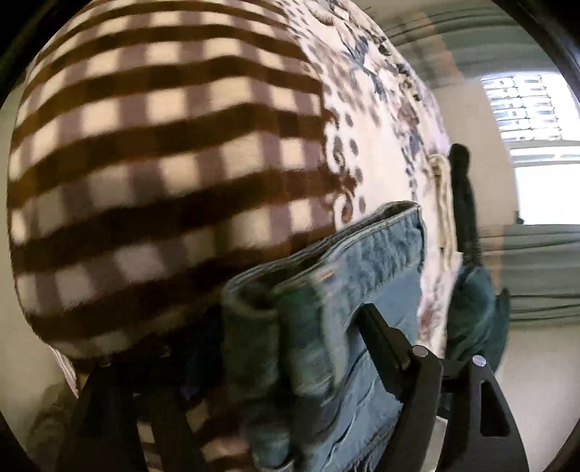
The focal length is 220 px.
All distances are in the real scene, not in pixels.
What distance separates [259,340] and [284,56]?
157 millimetres

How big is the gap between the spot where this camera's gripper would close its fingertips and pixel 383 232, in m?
0.075

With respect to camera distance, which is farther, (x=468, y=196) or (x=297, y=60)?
(x=468, y=196)

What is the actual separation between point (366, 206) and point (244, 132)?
0.362 feet

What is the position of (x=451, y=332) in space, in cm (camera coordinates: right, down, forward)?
(62.3, 35.0, 62.6)

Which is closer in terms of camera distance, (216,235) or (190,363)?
(190,363)

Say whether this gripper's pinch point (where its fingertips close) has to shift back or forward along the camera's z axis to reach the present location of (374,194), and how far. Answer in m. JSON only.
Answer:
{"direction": "forward", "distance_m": 0.041}

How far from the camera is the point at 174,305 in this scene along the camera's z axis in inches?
2.83

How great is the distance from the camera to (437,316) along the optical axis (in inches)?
19.08

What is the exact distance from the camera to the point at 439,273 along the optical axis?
1.493ft

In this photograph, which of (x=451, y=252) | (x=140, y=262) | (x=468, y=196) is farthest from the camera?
(x=451, y=252)

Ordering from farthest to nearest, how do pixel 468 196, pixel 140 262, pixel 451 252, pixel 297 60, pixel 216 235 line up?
1. pixel 451 252
2. pixel 468 196
3. pixel 297 60
4. pixel 216 235
5. pixel 140 262

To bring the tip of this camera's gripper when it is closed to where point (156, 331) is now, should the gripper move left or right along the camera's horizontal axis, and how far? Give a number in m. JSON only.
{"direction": "left", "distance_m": 0.052}

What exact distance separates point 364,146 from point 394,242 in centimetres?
8.4

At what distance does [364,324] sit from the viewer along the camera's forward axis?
10.1cm

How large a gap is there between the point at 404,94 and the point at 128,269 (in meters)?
0.516

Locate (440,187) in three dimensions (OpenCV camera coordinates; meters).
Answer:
(0.344, -0.130, 0.407)

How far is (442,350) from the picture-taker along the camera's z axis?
0.643 metres

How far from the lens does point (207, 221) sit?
0.266 feet

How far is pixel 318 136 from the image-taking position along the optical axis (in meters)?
0.121

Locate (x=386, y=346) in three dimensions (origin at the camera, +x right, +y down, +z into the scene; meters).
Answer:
(0.041, 0.045, 0.081)

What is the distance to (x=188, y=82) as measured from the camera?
0.068 meters

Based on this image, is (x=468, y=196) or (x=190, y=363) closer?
(x=190, y=363)

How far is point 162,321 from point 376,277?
0.120 meters

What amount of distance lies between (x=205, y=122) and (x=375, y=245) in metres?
0.117

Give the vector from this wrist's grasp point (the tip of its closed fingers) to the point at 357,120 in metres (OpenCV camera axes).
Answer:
(0.055, -0.139, 0.027)

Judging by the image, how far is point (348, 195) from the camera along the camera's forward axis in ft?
0.473
